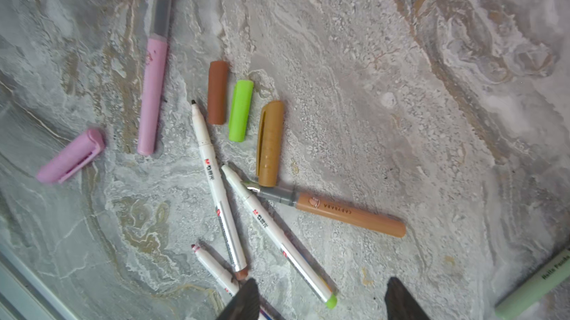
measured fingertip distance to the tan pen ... 7.7 cm
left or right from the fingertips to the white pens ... Left
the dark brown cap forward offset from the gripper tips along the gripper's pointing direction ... 10.7 cm
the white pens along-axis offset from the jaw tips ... 8.5 cm
